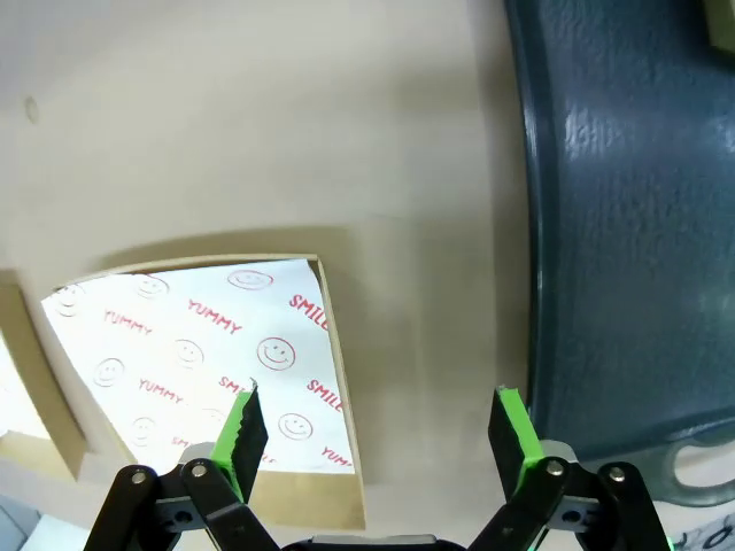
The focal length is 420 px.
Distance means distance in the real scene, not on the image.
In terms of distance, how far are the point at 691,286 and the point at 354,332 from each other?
0.153 meters

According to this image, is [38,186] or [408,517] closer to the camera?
[38,186]

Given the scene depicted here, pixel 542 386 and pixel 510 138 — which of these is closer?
pixel 510 138

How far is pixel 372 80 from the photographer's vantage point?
0.137m

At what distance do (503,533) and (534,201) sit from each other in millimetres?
112

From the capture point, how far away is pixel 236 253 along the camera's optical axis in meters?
0.165

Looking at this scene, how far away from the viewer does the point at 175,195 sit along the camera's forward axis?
6.22 inches

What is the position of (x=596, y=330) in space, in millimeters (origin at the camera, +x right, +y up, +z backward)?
(95, -19, -159)

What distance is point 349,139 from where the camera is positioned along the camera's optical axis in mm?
145

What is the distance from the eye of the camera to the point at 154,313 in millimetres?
168

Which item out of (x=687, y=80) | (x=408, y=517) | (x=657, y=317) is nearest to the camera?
(x=687, y=80)

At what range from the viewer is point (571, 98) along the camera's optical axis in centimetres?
12.7

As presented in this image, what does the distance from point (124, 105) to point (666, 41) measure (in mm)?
223

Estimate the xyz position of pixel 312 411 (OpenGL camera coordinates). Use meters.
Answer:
(-0.028, -0.060, -0.190)

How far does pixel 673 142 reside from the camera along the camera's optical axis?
127 mm

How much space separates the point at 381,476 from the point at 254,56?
0.205 metres

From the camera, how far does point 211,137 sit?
148mm

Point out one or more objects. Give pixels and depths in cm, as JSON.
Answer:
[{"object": "empty lined box", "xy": [201, 357], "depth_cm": 18.3}]
